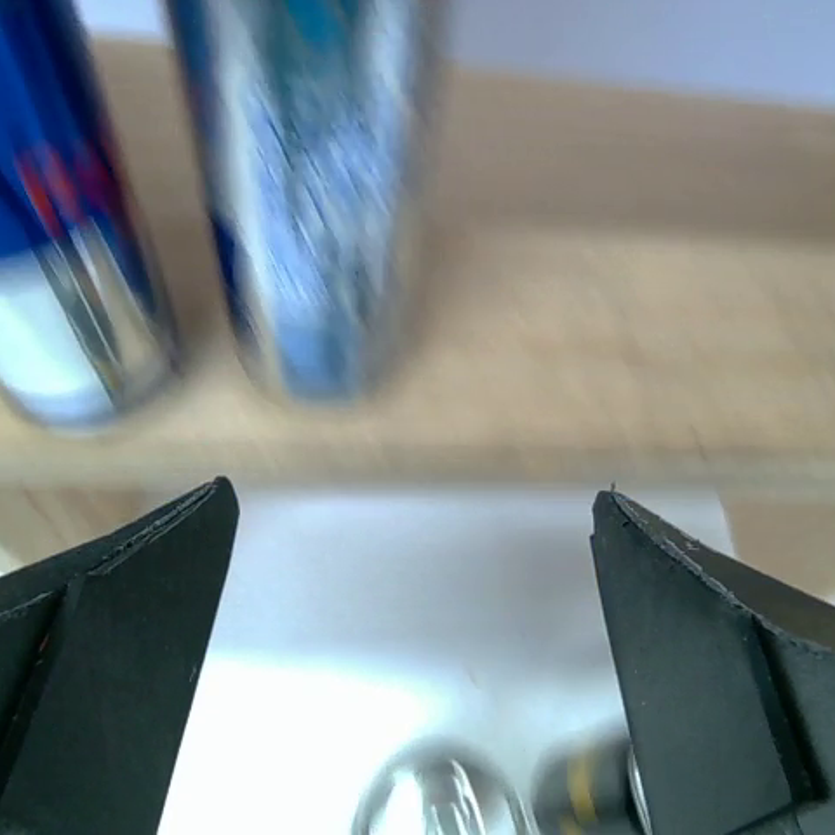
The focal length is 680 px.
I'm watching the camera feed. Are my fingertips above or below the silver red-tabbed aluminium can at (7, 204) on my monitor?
below
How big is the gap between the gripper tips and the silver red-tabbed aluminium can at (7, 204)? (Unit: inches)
3.8 inches
